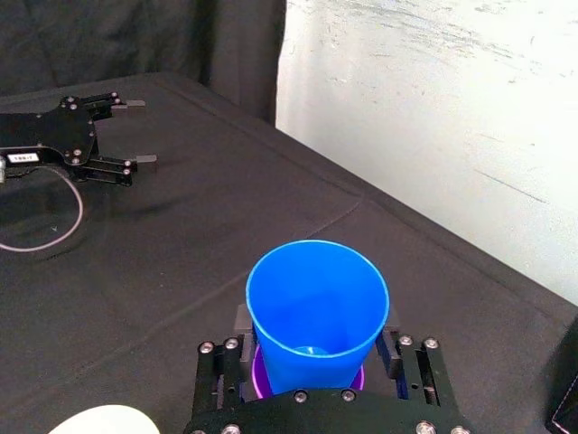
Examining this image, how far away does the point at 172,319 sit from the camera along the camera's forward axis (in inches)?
12.23

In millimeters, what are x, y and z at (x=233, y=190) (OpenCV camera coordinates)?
(-77, -42, 462)

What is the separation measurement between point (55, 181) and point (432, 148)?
2.067ft

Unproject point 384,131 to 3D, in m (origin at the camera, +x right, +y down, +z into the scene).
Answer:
(0.197, -0.196, 0.765)

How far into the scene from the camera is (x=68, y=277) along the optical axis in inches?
13.24

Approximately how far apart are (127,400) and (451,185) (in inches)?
25.26

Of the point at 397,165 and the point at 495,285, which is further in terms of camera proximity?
the point at 397,165

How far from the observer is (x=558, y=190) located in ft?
1.81

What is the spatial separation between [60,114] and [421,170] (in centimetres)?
62.7

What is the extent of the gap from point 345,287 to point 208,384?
0.08m

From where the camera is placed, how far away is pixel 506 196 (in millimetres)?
617

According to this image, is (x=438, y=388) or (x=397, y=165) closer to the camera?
(x=438, y=388)

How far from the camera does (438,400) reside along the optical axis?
0.14 meters

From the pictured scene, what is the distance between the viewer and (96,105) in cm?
35.6

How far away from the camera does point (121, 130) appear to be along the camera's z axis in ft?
1.84

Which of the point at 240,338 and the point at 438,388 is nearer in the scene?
the point at 438,388

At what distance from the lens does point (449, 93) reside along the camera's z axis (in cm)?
62.9
